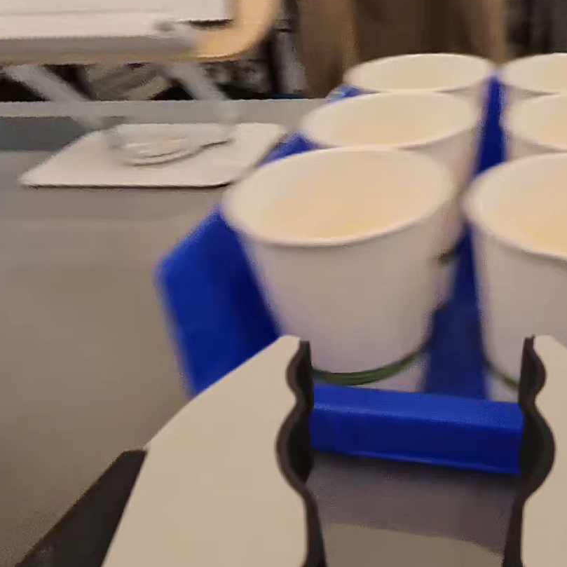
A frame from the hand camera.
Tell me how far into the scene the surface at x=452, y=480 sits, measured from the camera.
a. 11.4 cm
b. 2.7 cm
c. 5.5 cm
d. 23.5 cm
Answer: d
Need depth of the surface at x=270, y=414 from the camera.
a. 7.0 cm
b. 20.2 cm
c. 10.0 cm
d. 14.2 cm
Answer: c
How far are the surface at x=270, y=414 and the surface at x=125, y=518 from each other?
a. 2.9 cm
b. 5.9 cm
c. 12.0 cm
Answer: a
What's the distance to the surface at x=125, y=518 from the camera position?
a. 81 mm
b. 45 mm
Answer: a
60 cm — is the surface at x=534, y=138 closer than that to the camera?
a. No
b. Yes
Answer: b
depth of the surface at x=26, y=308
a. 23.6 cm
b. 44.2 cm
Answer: b
